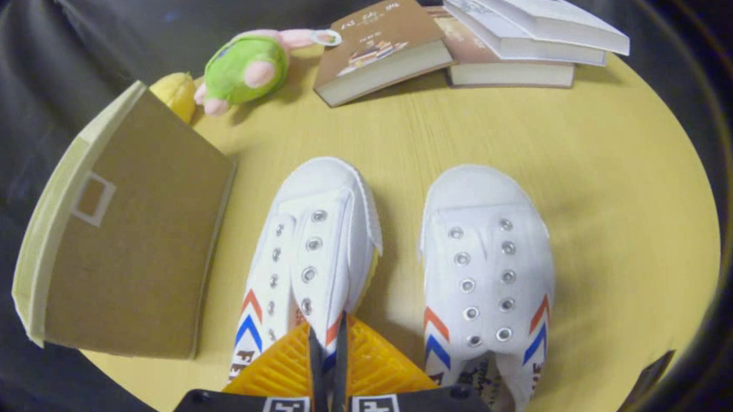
Along the viewing direction, how far away is the storage box @ (128, 256)?
a) 30.9 centimetres
b) 15.9 centimetres
b
Give the depth of the spot at (149, 229) relative to the camera.
a) 34.6 centimetres
b) 5.3 centimetres
c) 18.6 centimetres
d) 10.0 centimetres
c
Depth estimate for the spot at (285, 11), please.
a) 54.1 centimetres
b) 251.2 centimetres
c) 116.5 centimetres
a
